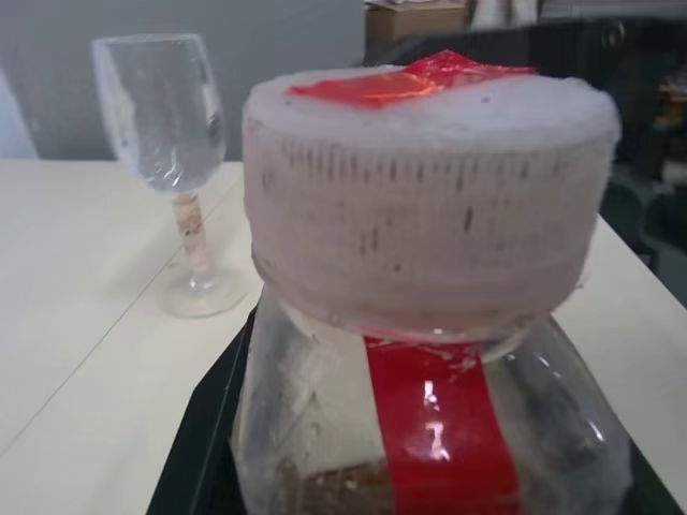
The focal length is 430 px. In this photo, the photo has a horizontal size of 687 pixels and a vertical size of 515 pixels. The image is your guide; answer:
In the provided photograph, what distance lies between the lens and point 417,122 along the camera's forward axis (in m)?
0.074

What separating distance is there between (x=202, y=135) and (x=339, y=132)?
214mm

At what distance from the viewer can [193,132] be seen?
25.2 centimetres

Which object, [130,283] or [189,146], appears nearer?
[189,146]

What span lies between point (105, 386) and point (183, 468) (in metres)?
0.249

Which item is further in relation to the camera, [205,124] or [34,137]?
[34,137]

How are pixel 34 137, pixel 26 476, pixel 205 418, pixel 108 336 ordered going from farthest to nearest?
1. pixel 34 137
2. pixel 108 336
3. pixel 26 476
4. pixel 205 418

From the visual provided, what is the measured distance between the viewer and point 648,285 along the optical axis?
335mm

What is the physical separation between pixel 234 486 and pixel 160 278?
34.4 centimetres

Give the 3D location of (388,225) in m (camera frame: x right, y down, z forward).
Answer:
(0.007, -0.006, 0.066)

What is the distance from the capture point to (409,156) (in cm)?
6.5

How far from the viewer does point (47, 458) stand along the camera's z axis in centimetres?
22.6

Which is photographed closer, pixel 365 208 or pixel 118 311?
pixel 365 208

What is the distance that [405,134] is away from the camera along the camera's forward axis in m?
0.068

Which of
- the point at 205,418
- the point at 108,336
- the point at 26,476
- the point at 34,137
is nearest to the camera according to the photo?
the point at 205,418

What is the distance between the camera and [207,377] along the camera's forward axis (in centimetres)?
7.0

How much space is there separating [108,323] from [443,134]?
12.76 inches

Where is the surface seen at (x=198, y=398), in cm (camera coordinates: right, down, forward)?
(-2.3, 2.1, 6.6)

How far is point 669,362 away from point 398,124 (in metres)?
0.291

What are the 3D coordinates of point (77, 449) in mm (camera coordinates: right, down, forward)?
(-144, 101, 230)

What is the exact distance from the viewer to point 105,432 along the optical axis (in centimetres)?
23.7

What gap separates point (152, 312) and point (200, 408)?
294mm

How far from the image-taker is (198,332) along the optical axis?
12.15 inches
